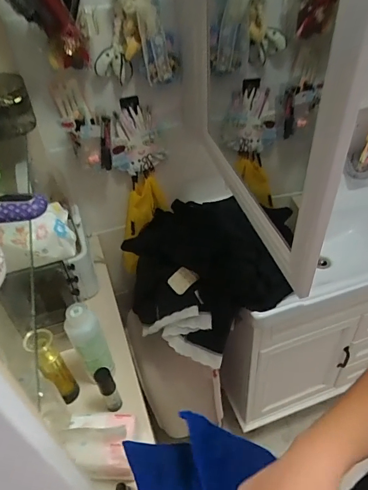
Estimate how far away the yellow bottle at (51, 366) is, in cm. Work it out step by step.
Opposite edges: (29, 331), (76, 399)
True span ~ 15.9 cm
Span in the image = sqrt((76 - 29)**2 + (399 - 331)**2) = 83 px
Focal length ~ 360 px
Distance = focal length * true span / span in the image = 360 * 15.9 / 83 = 69.0 cm
